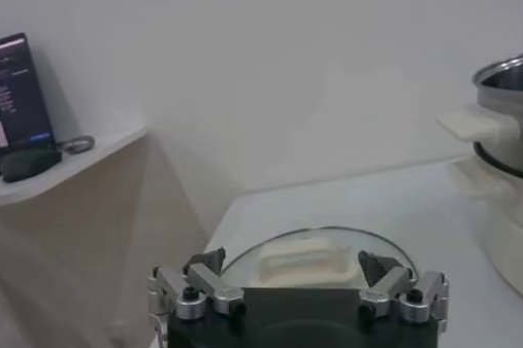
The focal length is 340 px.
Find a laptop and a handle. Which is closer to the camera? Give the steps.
Laptop: at (0, 124), depth ≈ 81.1 cm
Handle: at (477, 125), depth ≈ 28.8 cm
Compare the depths: 28.8 < 81.1
Closer: handle
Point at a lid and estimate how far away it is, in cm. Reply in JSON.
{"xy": [306, 257], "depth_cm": 42.2}
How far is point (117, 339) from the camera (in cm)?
109.3
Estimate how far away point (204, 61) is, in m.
0.73
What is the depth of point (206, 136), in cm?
78.8
